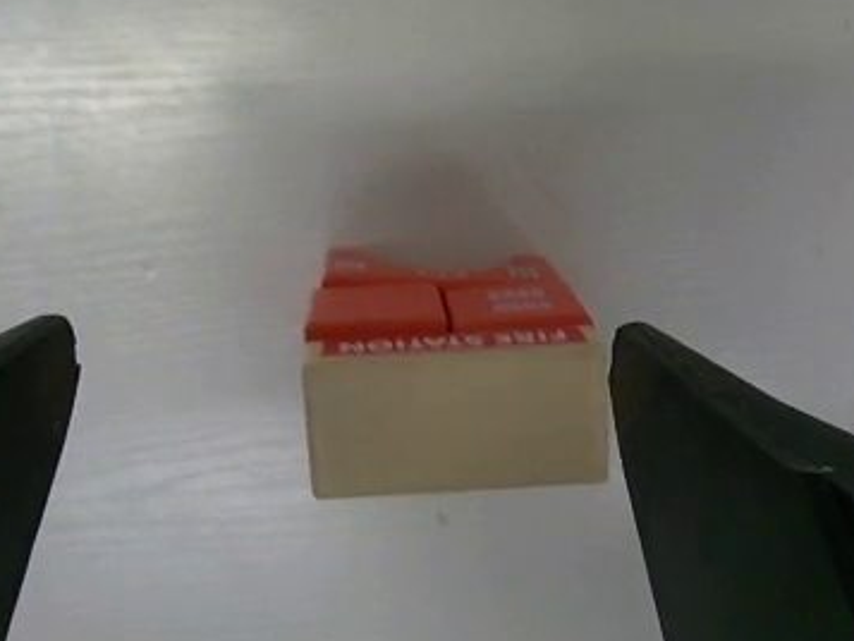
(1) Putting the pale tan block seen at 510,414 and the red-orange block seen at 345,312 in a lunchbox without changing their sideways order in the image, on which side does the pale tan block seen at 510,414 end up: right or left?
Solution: right
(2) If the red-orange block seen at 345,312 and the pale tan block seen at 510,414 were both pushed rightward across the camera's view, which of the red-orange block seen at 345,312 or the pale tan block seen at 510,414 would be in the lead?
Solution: the pale tan block
